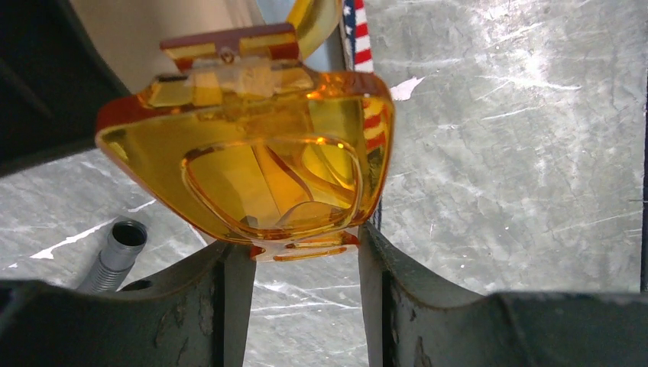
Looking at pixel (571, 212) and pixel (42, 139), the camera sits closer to pixel (42, 139).
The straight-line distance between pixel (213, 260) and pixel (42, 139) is 5.1 centimetres.
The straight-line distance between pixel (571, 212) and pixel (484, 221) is 5.5 centimetres.
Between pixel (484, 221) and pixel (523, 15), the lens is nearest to pixel (523, 15).
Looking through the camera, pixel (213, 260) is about 9.3 centimetres away.
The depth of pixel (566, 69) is 16.6 centimetres.
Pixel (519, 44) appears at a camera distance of 16.1 centimetres.
